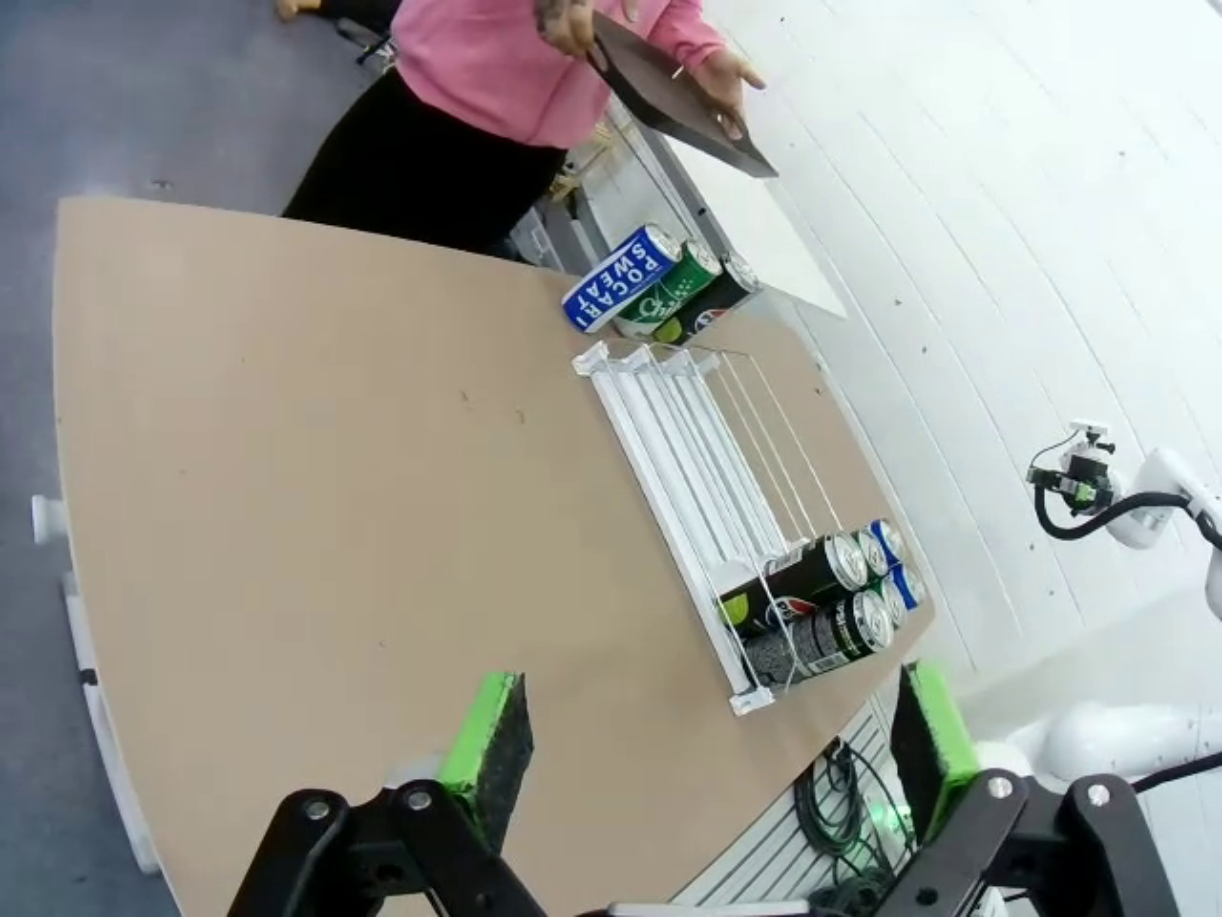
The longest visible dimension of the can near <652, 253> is 135 mm.
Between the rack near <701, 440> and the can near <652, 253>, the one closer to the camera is the can.
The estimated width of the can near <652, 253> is 51 mm.
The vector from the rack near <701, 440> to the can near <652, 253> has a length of 229 mm.
